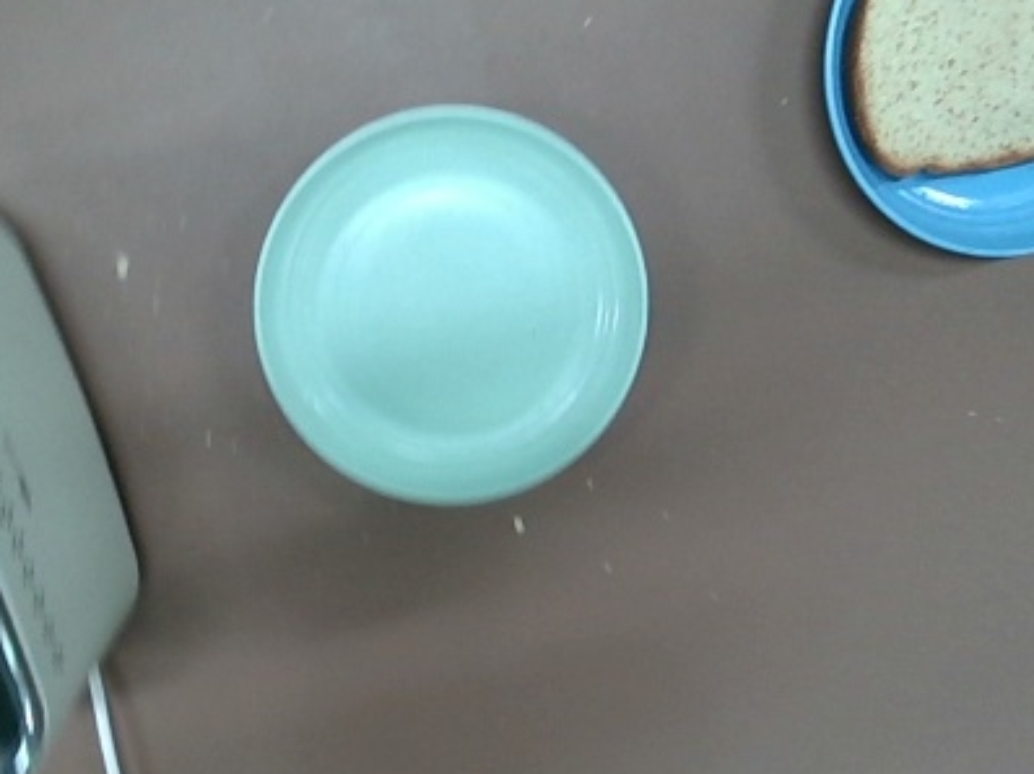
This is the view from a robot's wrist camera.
I'm wondering whether the pale mint-green plate located at (x=450, y=271) is less wide than 110 millimetres. Format: JSON
=> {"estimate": false}
What's the distance from my viewpoint to the pale mint-green plate located at (x=450, y=271), in mm? Format: JSON
=> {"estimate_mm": 523}
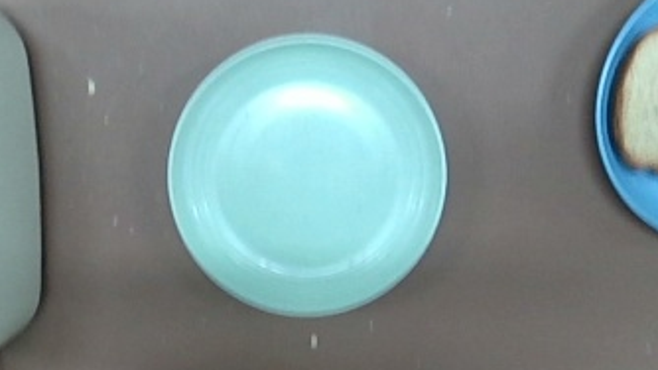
What's the distance from my viewpoint to the pale mint-green plate, in mm? Format: JSON
=> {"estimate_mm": 564}
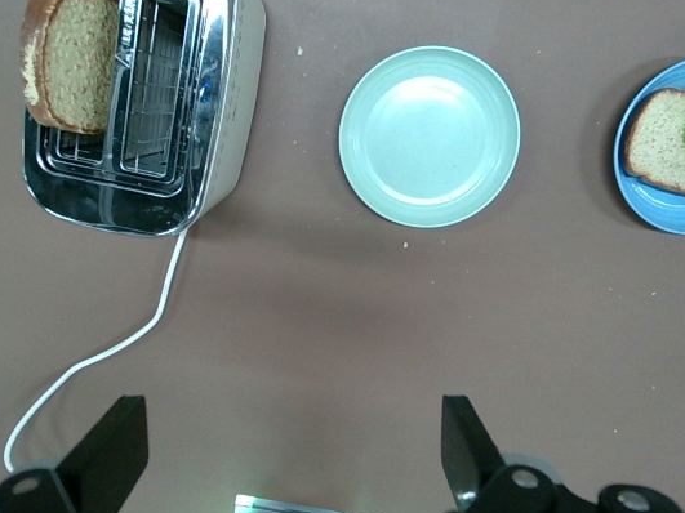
What's the distance from my viewpoint to the slice located at (x=70, y=23), in mm? Format: JSON
=> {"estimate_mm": 354}
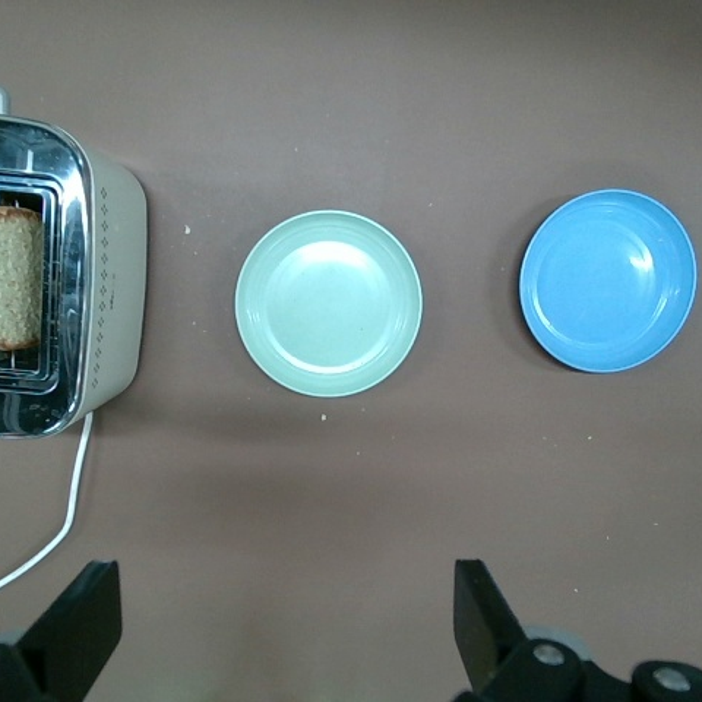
What's the distance from my viewpoint to the blue plate located at (x=607, y=285), in mm? Format: JSON
=> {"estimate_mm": 630}
